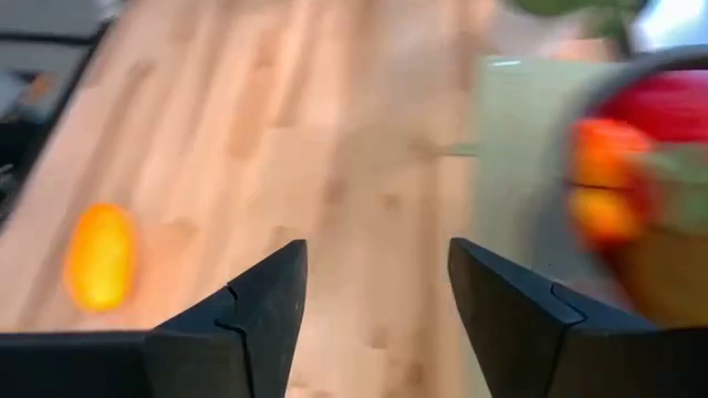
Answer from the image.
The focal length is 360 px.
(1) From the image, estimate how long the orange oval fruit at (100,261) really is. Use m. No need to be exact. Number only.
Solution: 0.11
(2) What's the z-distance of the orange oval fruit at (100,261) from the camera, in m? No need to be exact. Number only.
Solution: 0.35
